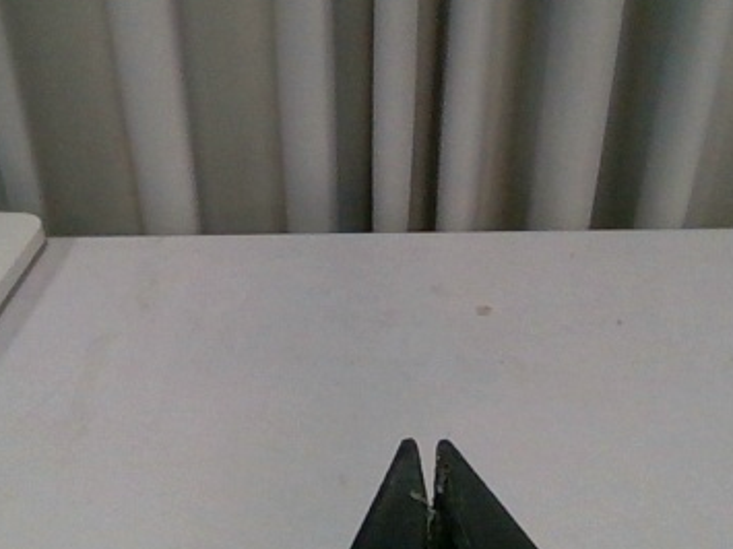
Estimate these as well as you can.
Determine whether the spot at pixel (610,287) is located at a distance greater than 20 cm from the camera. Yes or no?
Yes

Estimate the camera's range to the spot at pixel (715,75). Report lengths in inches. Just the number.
21.3

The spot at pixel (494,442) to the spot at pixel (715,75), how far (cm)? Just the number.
30.6

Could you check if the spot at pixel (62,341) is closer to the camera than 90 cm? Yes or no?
Yes

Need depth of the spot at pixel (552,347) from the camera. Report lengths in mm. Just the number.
457

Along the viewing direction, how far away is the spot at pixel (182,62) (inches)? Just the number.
22.2

